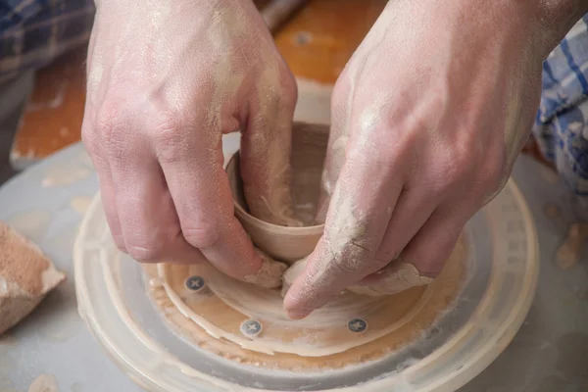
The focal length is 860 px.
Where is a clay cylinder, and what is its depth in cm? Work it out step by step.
Location: (301, 197)
Edges: (269, 255), (312, 124)
Span in pixels = √((312 − 269)² + (255 − 124)²) = 138 px
Real span ≈ 8.0 cm
Depth = focal length × real span ÷ span in pixels = 860 × 8.0 ÷ 138 = 49.9 cm
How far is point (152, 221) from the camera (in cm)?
42.7
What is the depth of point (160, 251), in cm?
43.7
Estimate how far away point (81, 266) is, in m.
0.483
